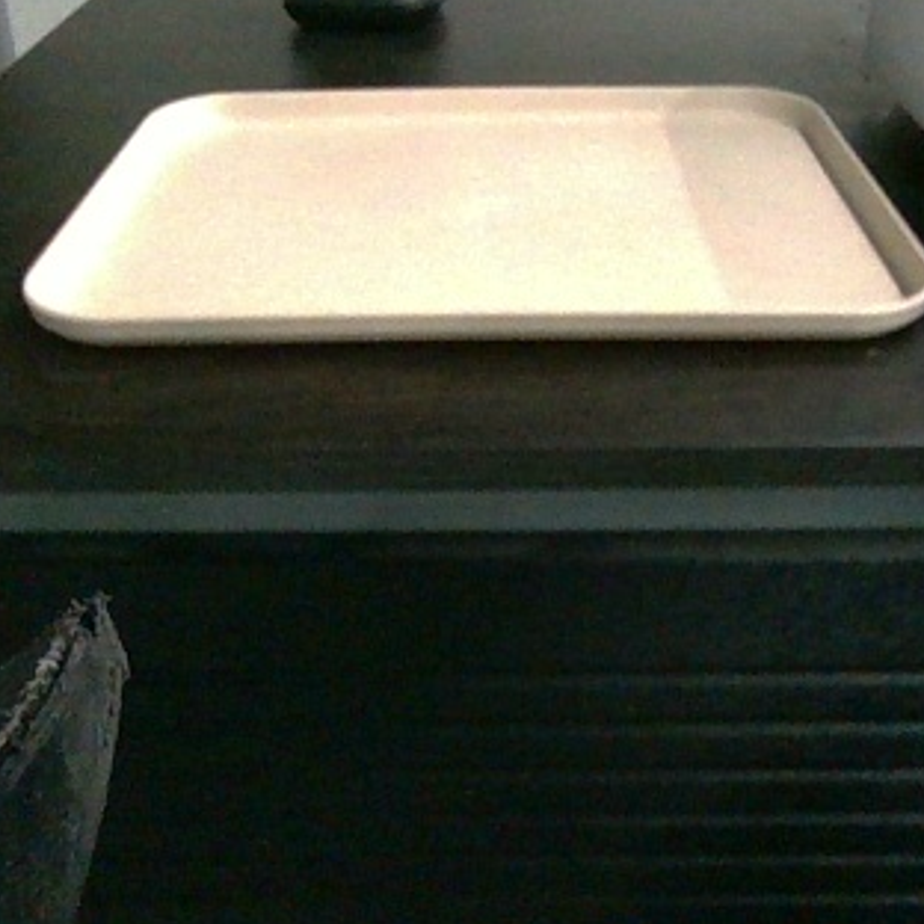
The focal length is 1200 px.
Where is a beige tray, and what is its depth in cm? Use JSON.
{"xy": [374, 214], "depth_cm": 47.7}
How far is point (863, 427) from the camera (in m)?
0.34
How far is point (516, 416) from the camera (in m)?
0.35
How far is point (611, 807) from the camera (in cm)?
38.6
